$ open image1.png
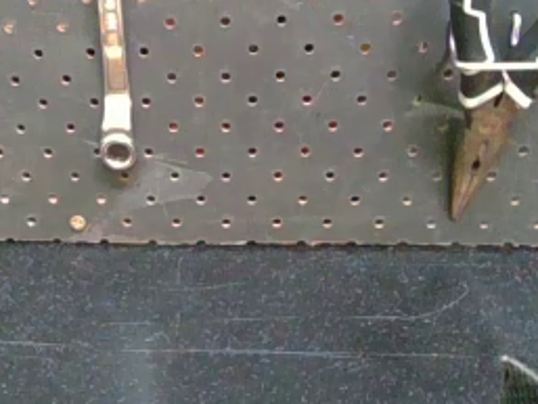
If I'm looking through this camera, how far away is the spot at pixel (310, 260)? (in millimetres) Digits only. 362
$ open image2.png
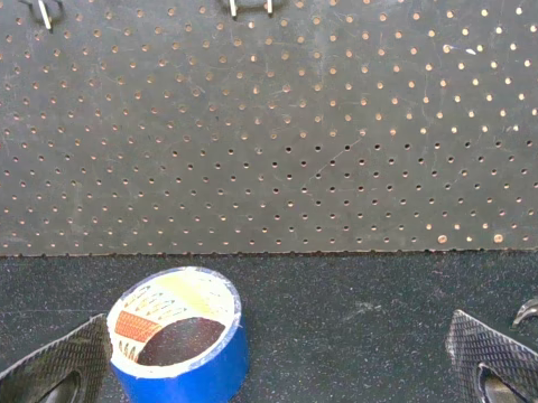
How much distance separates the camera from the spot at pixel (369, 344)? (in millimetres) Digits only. 266
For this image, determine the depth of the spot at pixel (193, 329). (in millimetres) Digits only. 290
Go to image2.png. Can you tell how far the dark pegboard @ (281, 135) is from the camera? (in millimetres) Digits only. 320
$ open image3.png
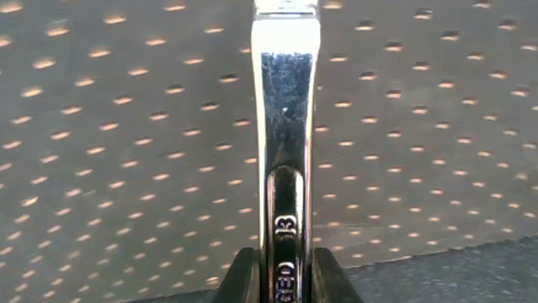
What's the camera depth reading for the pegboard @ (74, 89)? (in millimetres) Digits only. 186
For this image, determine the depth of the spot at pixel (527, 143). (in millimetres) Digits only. 224
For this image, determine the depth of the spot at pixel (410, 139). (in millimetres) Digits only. 217
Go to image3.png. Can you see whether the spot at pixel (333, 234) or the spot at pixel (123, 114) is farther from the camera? spot at pixel (333, 234)
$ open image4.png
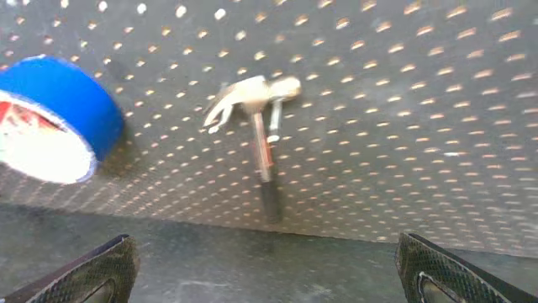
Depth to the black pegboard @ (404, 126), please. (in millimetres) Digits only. 224
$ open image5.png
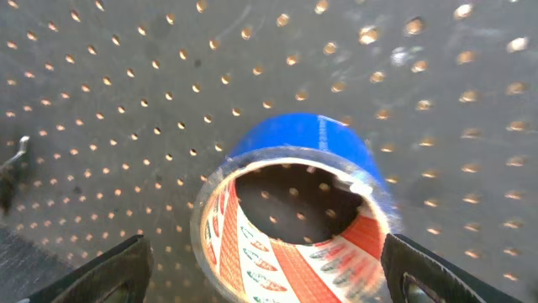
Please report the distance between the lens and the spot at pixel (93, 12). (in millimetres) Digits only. 146
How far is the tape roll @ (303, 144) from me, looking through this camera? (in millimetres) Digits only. 103
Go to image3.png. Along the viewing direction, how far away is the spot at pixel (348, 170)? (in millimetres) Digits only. 230
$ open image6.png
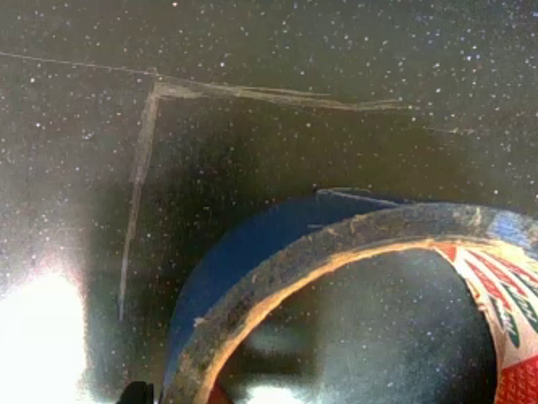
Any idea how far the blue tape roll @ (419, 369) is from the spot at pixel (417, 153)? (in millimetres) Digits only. 52
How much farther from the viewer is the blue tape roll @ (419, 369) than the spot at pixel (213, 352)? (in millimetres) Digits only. 55
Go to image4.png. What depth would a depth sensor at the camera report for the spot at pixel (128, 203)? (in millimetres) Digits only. 367
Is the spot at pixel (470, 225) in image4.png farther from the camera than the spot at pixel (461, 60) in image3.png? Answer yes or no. Yes.
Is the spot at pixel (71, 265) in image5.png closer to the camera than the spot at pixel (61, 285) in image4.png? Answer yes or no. No.
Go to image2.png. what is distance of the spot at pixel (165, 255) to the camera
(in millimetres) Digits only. 375
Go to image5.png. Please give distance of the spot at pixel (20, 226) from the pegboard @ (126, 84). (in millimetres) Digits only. 201
